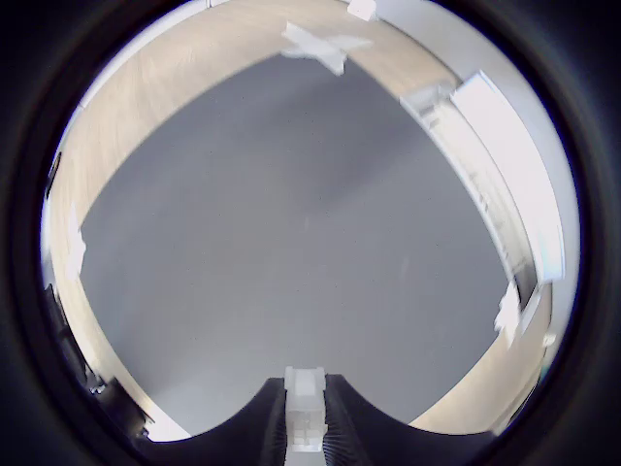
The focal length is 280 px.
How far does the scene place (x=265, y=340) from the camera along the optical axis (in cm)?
18.9

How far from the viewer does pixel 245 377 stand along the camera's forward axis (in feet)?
0.607

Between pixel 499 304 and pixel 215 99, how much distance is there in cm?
34.9

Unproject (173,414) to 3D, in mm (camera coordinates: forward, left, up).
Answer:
(173, 148, -184)

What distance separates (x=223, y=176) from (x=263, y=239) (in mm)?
58

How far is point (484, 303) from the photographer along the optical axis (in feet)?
0.681

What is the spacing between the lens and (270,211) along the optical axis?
19.6 centimetres

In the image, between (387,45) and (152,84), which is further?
(387,45)

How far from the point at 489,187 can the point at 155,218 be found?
0.369m

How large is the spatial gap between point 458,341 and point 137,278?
0.295 meters

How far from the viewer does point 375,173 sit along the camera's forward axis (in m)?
0.205

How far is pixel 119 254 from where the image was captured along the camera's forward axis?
181mm

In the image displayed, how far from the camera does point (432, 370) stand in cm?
19.8

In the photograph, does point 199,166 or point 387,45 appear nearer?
point 199,166

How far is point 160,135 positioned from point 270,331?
0.197 metres

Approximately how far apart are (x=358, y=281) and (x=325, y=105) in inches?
5.76

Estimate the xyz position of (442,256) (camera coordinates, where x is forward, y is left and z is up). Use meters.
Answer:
(0.205, -0.108, -0.013)

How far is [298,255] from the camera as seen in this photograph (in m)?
0.195

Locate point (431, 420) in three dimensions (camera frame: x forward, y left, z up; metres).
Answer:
(0.196, -0.134, -0.205)

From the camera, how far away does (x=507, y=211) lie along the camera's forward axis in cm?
26.3
